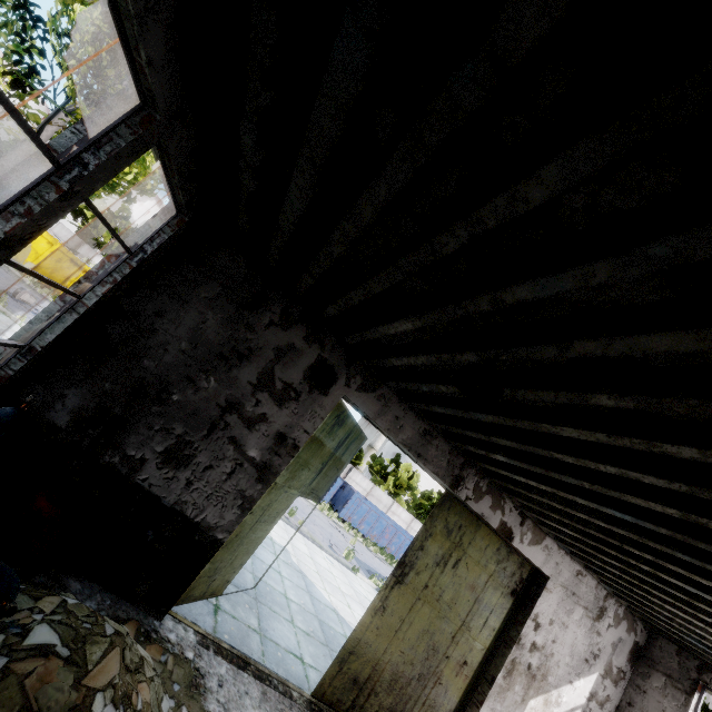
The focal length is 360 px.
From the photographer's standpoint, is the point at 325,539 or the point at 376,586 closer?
the point at 376,586

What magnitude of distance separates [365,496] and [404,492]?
175 inches

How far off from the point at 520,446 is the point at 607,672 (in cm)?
702

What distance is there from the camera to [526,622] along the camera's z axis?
670cm

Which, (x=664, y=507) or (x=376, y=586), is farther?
(x=376, y=586)

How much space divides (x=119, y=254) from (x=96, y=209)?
4.25 feet

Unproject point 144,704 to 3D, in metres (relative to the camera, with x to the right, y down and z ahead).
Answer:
(-1.84, 3.03, 3.09)

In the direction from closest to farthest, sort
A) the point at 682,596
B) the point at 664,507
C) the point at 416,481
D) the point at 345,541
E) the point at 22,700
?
1. the point at 22,700
2. the point at 664,507
3. the point at 682,596
4. the point at 345,541
5. the point at 416,481

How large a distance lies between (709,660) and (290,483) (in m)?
8.33

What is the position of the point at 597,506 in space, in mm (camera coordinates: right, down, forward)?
(2814, 1753, 4141)

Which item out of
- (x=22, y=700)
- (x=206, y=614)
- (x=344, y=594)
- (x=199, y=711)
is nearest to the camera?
(x=22, y=700)

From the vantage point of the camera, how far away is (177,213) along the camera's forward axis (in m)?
4.55

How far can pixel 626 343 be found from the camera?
77.7 inches

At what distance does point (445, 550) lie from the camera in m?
6.51

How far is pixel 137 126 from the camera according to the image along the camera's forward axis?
272 cm

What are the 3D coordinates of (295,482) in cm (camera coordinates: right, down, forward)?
(-107, 224, 631)

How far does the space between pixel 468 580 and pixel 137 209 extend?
67484 millimetres

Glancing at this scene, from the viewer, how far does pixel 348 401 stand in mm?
5941

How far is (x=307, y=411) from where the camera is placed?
548cm

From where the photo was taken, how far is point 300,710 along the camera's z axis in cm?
519

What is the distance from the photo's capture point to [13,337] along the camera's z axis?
398 centimetres

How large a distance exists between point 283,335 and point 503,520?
17.2ft

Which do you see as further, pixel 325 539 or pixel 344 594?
pixel 325 539
